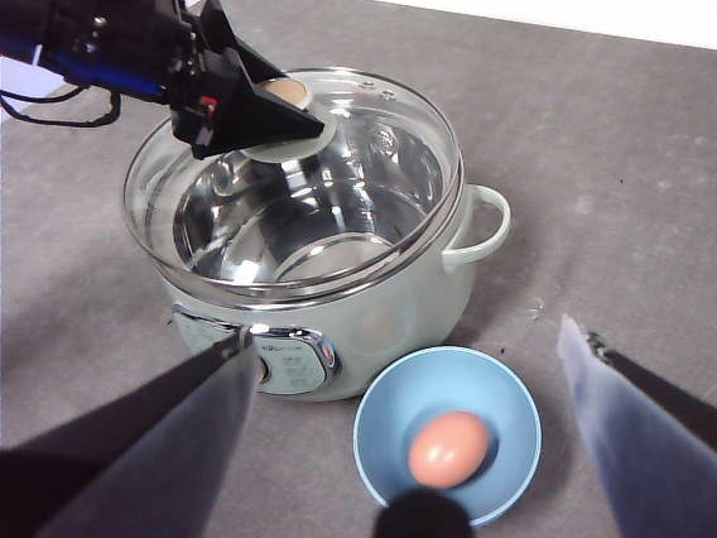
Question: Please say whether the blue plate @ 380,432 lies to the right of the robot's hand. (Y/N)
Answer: N

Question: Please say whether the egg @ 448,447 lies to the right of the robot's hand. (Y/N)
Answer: Y

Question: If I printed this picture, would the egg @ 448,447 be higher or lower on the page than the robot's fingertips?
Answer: Lower

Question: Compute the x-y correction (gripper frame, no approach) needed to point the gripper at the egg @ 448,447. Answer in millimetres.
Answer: 23 mm right, 195 mm down

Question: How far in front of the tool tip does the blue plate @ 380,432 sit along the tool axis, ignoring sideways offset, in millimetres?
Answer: Approx. 204 mm

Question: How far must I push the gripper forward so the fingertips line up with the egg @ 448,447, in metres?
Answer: Approx. 0.183 m

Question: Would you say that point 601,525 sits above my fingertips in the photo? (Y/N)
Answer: N

